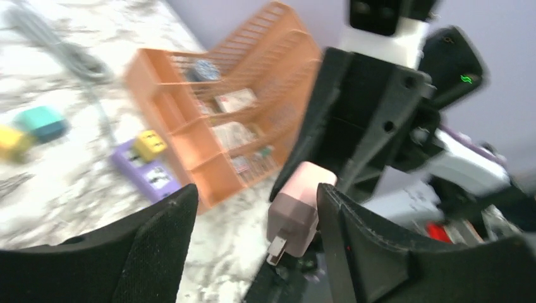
How far to go forward till I'm level with the purple power strip at (150, 176)?
[A] 84 centimetres
[B] 19 centimetres
[C] 40 centimetres
[D] 9 centimetres
B
quick check: the purple power strip at (150, 176) left or right of the tool tip
[A] right
[B] left
B
